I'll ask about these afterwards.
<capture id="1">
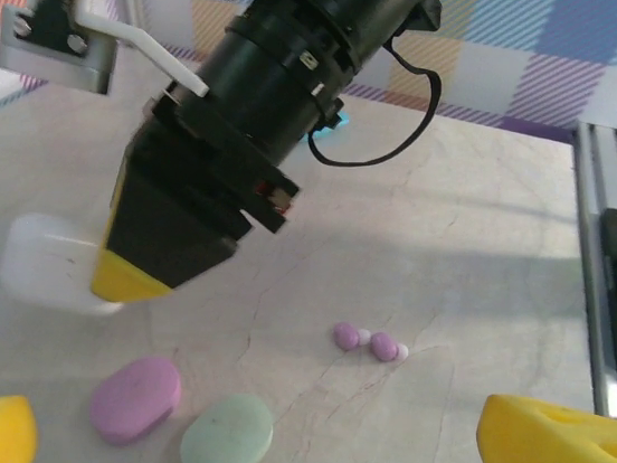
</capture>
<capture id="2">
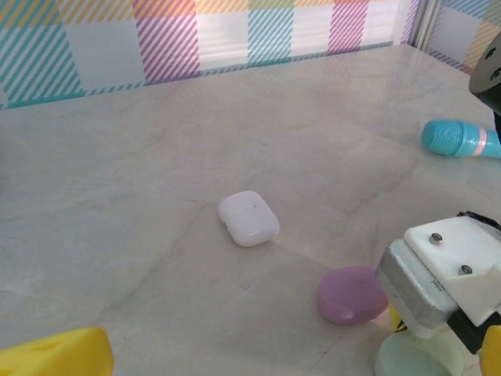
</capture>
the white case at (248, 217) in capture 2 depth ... 12.9 inches
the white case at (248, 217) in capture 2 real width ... 1.7 inches
